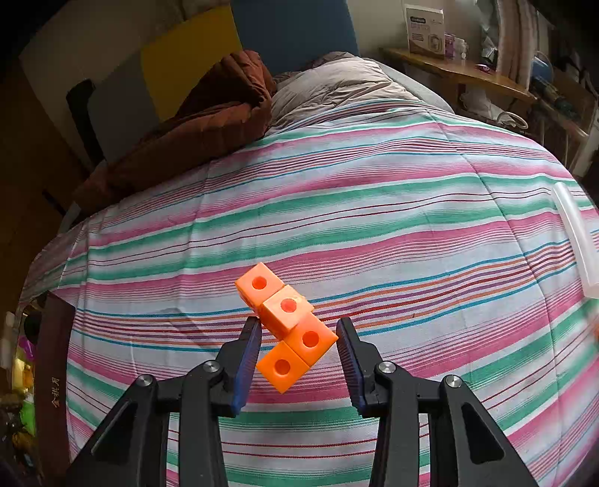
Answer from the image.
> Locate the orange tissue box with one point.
I don't see the orange tissue box anywhere in the frame.
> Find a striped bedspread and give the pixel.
374,225
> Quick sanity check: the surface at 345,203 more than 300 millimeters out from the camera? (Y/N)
N
